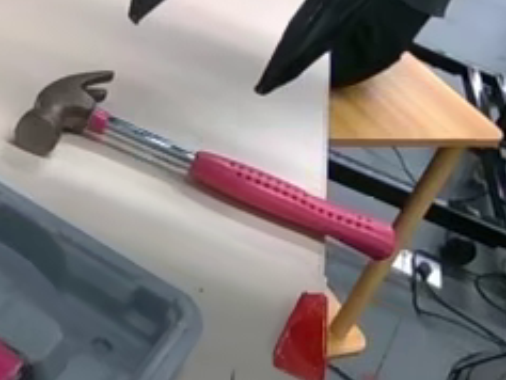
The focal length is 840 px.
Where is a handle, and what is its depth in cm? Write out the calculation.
Position in the image: (238, 182)
Edges: (192, 163), (394, 249)
Apparent size = sqrt((394 - 192)^2 + (249 - 163)^2) = 220 px
Real size: about 10.5 cm
Depth = focal length * real size / apparent size = 840 * 10.5 / 220 = 40.1 cm
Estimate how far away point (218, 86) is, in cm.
48.2
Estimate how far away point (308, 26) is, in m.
0.342
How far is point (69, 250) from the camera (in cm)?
30.4
